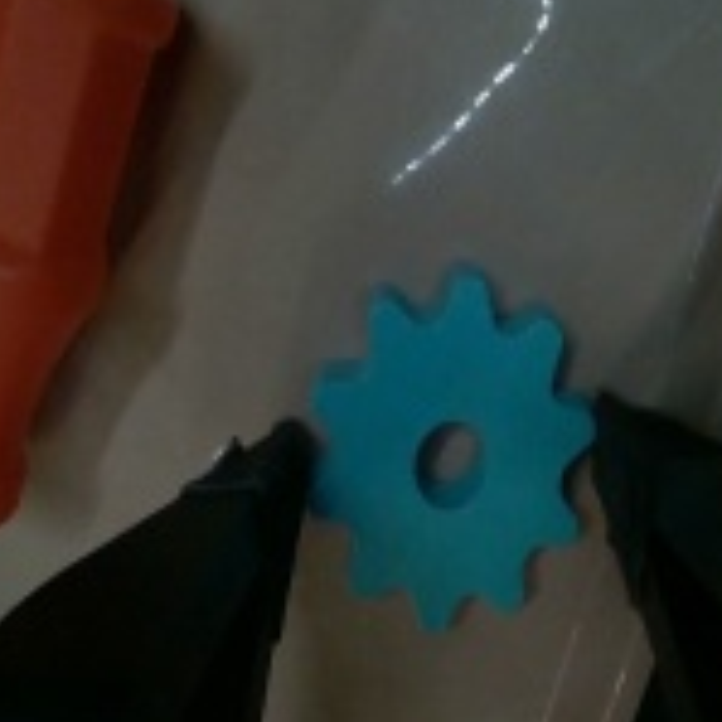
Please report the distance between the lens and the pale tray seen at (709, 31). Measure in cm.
13.1

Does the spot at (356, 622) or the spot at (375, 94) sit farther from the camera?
spot at (356, 622)

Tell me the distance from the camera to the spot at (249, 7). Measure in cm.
13.1

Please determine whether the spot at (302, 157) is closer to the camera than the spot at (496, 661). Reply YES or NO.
YES.

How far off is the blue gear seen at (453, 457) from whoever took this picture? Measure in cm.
14.5

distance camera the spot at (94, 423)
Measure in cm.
14.7

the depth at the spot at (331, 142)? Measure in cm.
13.6

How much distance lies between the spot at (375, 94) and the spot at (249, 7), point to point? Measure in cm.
2.4

